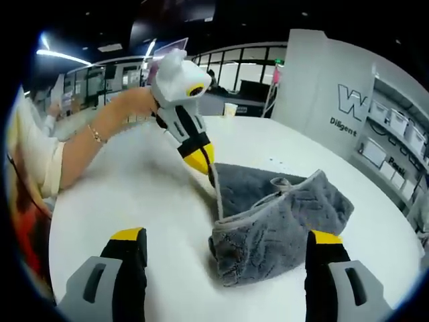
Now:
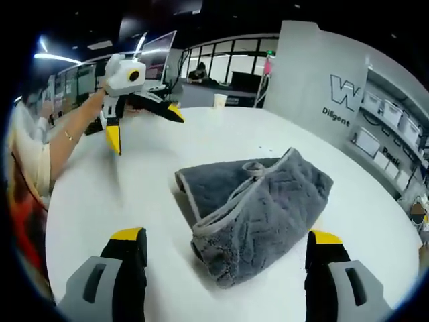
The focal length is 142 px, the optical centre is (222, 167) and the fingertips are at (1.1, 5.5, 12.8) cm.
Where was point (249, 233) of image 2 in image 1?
[262, 240]
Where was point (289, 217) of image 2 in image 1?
[304, 234]
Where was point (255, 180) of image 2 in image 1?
[280, 194]
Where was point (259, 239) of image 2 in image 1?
[271, 247]
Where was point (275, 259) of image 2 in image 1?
[283, 271]
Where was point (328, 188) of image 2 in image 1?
[348, 213]
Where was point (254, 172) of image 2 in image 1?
[280, 187]
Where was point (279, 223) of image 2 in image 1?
[294, 238]
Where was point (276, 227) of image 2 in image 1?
[289, 241]
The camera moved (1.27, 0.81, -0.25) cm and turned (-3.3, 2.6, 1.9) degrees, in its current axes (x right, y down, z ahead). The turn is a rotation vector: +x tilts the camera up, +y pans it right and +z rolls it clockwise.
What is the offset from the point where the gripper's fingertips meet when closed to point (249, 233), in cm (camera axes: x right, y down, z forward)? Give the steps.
Match in image 1: (262, 240)
Lens distortion: too large to triangulate
Depth ≈ 13.5 cm
Right of the camera ≈ 2.8 cm
Down from the camera ≈ 7.0 cm
Offset = (right, down, depth) - fingertips = (2.8, 7.0, 13.5) - (1.1, 5.5, 12.8) = (1.7, 1.5, 0.7) cm
Would closing now pinch that exact spot? maybe
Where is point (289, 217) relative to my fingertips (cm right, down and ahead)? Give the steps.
Match in image 1: (304, 234)
Lens distortion: too large to triangulate
Depth ≈ 16.4 cm
Right of the camera ≈ 8.8 cm
Down from the camera ≈ 6.6 cm
Offset = (right, down, depth) - fingertips = (8.8, 6.6, 16.4) - (1.1, 5.5, 12.8) = (7.7, 1.1, 3.6) cm
Would closing now pinch that exact spot? no
